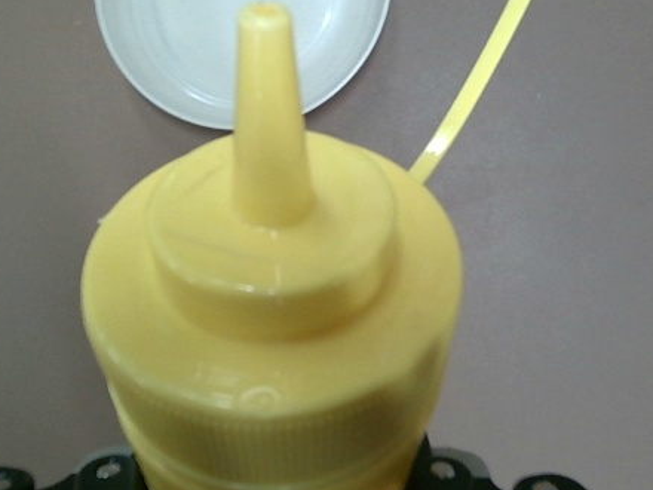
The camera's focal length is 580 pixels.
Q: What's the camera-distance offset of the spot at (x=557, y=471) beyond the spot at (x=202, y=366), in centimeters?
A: 31.7 cm
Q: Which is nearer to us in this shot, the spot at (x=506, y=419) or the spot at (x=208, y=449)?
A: The spot at (x=208, y=449)
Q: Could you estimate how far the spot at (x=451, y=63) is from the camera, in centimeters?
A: 37.9 cm
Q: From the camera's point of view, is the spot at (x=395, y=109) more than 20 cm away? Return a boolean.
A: True
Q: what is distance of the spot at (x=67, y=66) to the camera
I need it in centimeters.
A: 40.9 cm
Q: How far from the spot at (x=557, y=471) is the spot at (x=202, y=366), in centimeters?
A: 38.5 cm
